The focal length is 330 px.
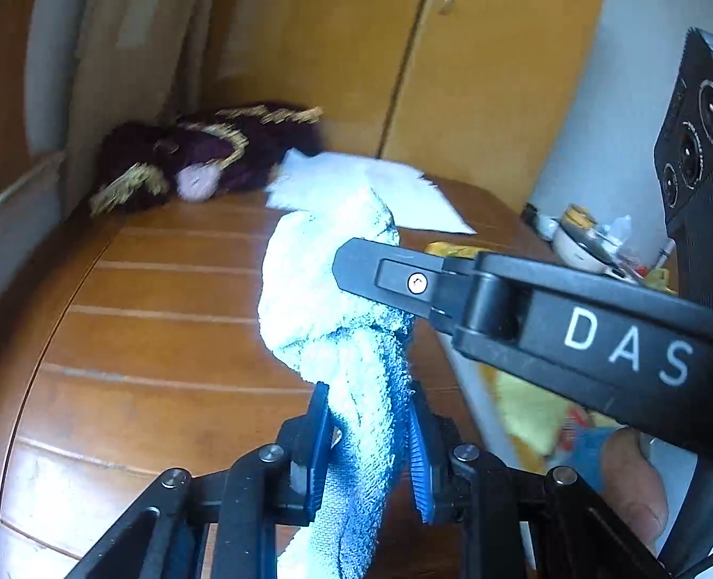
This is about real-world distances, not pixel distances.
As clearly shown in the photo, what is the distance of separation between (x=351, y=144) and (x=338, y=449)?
2.180ft

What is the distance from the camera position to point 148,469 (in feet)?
0.458

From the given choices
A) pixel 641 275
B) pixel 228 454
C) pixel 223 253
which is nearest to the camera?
pixel 228 454

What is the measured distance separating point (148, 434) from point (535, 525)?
200 millimetres

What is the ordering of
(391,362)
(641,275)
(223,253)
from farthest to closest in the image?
(641,275) > (223,253) > (391,362)

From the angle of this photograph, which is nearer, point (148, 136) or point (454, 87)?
point (148, 136)

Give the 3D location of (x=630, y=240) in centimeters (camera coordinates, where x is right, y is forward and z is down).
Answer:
(180.9, 160.7, -35.2)

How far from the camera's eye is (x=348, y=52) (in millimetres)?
521

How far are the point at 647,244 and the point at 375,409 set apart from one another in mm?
2600

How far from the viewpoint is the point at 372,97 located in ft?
1.937

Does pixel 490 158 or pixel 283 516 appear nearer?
pixel 283 516

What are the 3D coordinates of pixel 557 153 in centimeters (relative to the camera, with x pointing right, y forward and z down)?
(95.9, 127.8, -67.0)

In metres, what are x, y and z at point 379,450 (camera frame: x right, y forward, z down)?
(0.007, 0.094, 0.050)

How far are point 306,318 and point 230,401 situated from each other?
0.375ft

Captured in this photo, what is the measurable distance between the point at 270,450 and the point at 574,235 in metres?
1.340

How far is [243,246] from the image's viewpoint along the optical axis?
32.5cm

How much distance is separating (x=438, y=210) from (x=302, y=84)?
367 mm

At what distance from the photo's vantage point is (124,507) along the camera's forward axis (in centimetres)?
11.5

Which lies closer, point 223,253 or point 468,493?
point 468,493

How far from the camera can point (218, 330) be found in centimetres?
23.3

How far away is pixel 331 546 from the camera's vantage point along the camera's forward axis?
81 mm

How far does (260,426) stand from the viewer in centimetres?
18.3

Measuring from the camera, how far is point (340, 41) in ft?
1.652
